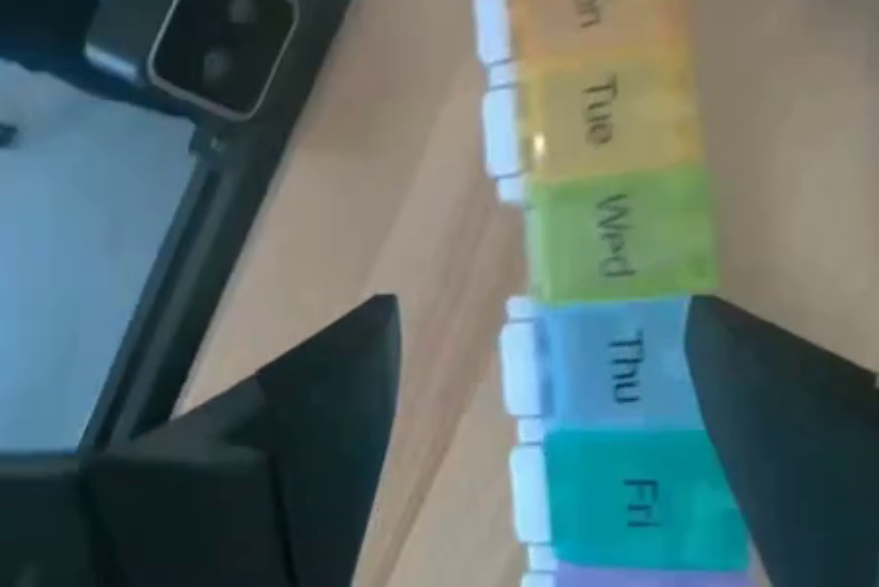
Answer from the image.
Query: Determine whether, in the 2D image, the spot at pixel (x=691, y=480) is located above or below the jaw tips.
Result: Below.
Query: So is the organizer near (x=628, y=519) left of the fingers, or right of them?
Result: Right.
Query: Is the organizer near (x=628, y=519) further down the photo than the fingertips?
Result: Yes.
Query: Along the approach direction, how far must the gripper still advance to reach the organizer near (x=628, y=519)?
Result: 2.3 cm.
